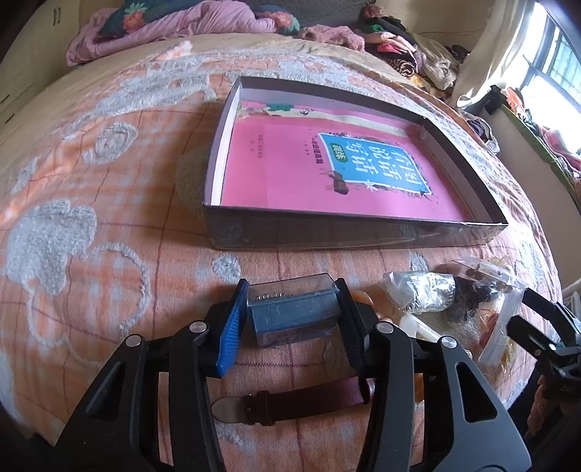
<question>Need to know the nearer one: the spot at pixel (x=265, y=49) or the spot at pixel (x=191, y=277).
Options: the spot at pixel (x=265, y=49) | the spot at pixel (x=191, y=277)</question>
<answer>the spot at pixel (x=191, y=277)</answer>
<question>Out of the spot at pixel (x=273, y=210) and the spot at pixel (x=430, y=198), which is closer in?
Options: the spot at pixel (x=273, y=210) | the spot at pixel (x=430, y=198)</question>
<answer>the spot at pixel (x=273, y=210)</answer>
<question>Nearer to camera: the spot at pixel (x=262, y=96), or the spot at pixel (x=346, y=61)?
Options: the spot at pixel (x=346, y=61) | the spot at pixel (x=262, y=96)</question>
<answer>the spot at pixel (x=262, y=96)</answer>
<question>what is distance of the spot at pixel (x=316, y=287) to the camera
Options: 5 cm | 11 cm | 7 cm</question>
<answer>11 cm</answer>
